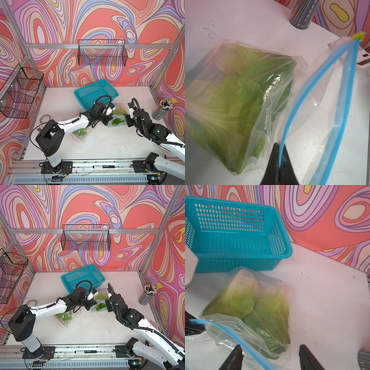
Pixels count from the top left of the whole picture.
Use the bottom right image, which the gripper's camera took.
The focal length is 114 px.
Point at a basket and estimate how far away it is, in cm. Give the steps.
Pixel: (227, 202)
Edges: (227, 200), (229, 271)
Size in the image = sqrt((229 - 227)^2 + (271 - 200)^2) = 71 px
True size ≈ 24.9 cm
Depth = focal length * true size / size in the image = 114 * 24.9 / 71 = 40.0 cm
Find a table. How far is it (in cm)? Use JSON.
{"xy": [324, 299], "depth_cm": 42.2}
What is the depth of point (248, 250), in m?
0.471
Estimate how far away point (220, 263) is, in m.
0.342
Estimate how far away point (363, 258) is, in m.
0.534
